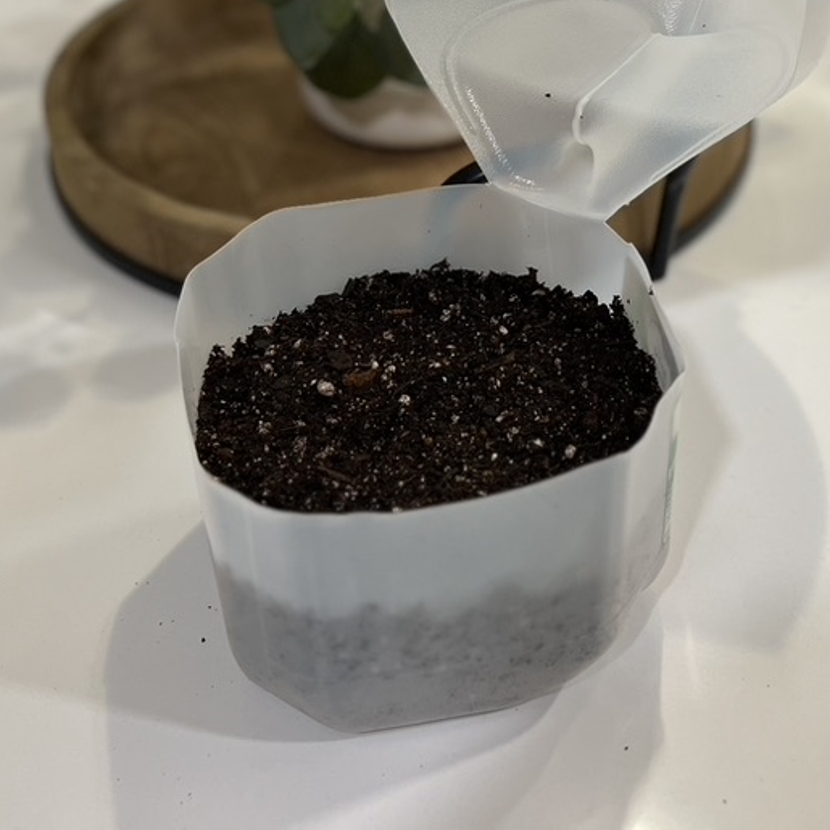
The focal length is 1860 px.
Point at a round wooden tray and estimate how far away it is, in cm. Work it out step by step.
Location: (234, 132)
Edges: (45, 108), (724, 197)
Size in the image = sqrt((724 - 45)**2 + (197 - 108)**2) = 685 px
Actual size ~ 28.4 cm
Distance = focal length * actual size / size in the image = 1860 * 28.4 / 685 = 77.1 cm
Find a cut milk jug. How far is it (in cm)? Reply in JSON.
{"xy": [571, 108], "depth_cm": 59.1}
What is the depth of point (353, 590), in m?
0.485
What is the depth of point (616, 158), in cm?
58.2
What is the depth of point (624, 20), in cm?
59.4
